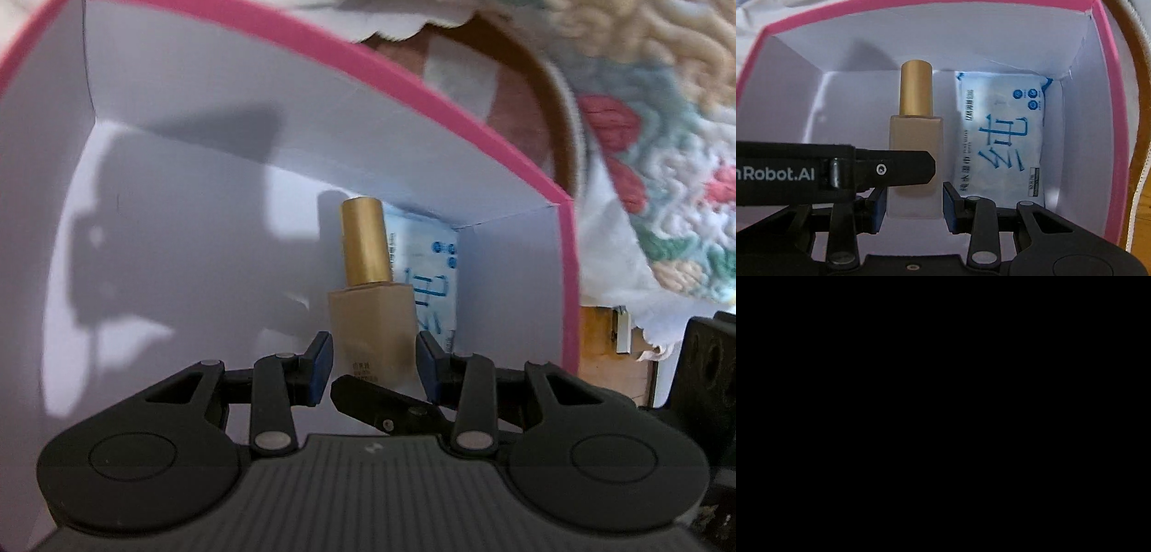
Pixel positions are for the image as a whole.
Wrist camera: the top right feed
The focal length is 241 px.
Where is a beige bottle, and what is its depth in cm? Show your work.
Position in the image: (916, 136)
Opposite edges: (889, 138), (943, 139)
Span in the image = √((943 − 889)² + (139 − 138)²) = 54 px
Real span ≈ 3.1 cm
Depth = focal length × real span ÷ span in the image = 241 × 3.1 ÷ 54 = 13.8 cm
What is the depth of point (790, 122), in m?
0.248
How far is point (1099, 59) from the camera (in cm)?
9.9
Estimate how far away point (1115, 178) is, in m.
0.077
